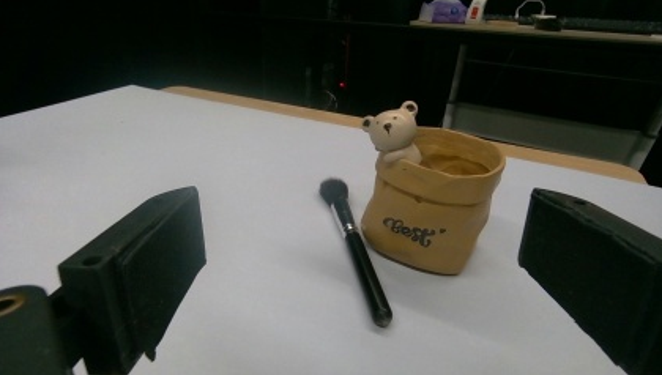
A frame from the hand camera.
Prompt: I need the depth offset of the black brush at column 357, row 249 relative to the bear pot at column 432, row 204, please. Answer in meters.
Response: ~0.033m.

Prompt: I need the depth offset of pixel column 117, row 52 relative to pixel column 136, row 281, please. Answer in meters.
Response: ~1.214m.

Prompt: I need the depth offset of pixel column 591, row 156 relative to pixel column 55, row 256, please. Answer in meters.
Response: ~1.202m.

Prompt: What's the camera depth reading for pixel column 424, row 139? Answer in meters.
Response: ~0.248m.

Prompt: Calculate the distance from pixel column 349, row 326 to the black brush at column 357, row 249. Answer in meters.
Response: ~0.054m.

